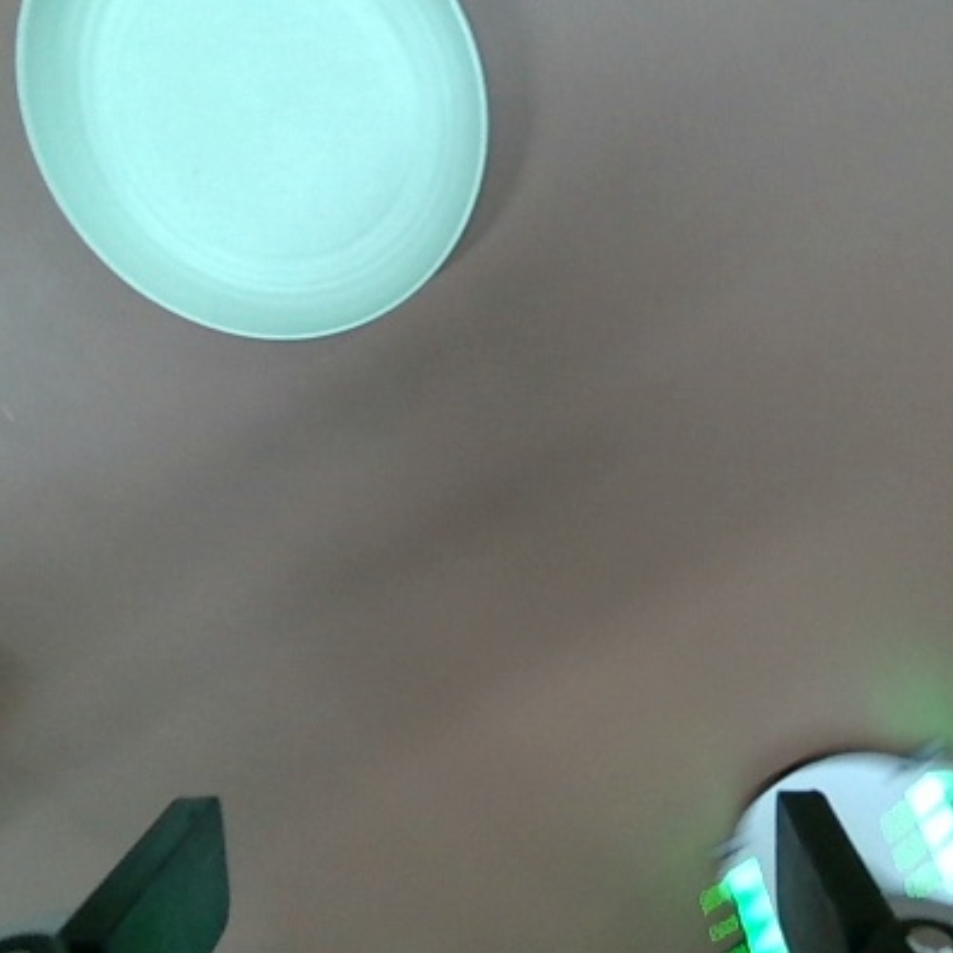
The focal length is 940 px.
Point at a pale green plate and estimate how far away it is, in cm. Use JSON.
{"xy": [249, 71], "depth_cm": 46.1}
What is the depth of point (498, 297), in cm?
52.0
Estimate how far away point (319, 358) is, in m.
0.535
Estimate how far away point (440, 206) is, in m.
0.486
